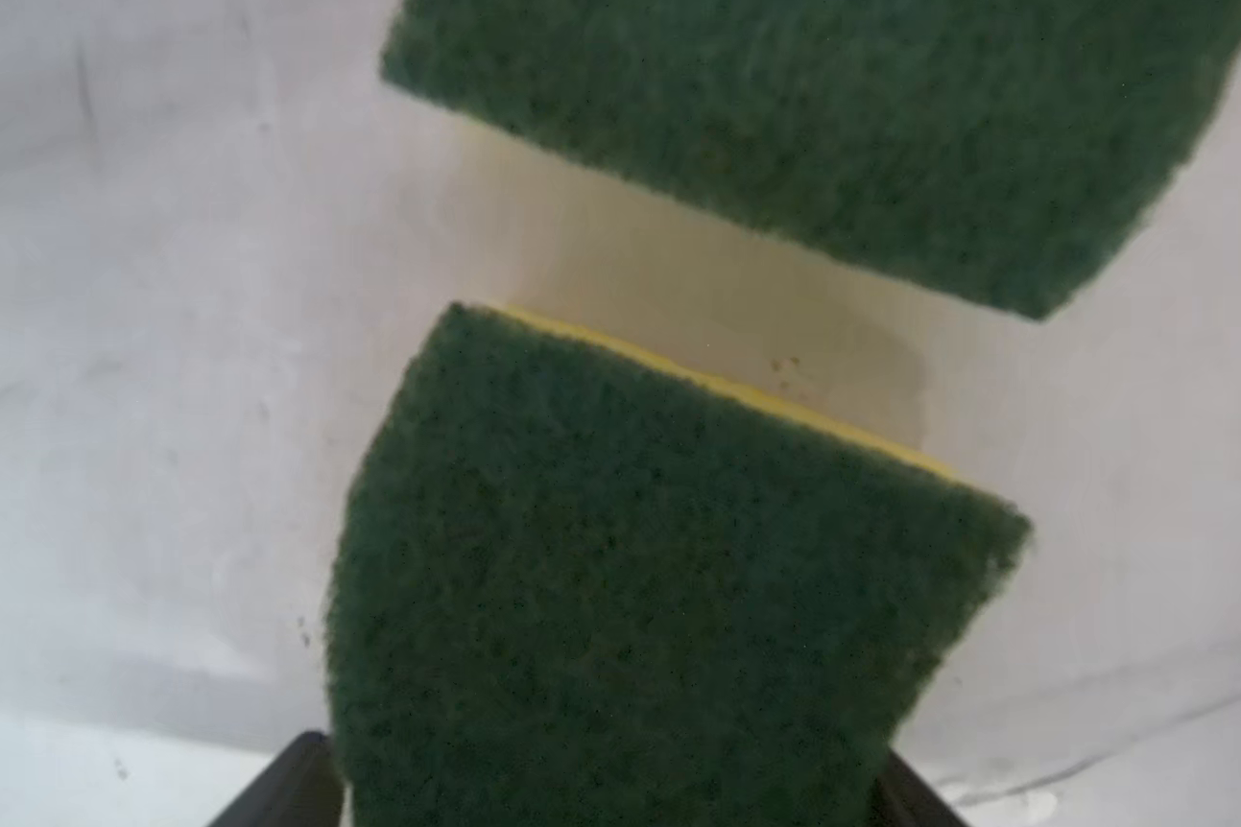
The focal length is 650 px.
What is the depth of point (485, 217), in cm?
7.9
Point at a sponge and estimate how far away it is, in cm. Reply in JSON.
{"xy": [635, 583], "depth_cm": 6.9}
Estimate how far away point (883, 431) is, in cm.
8.7
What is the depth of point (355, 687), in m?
0.07
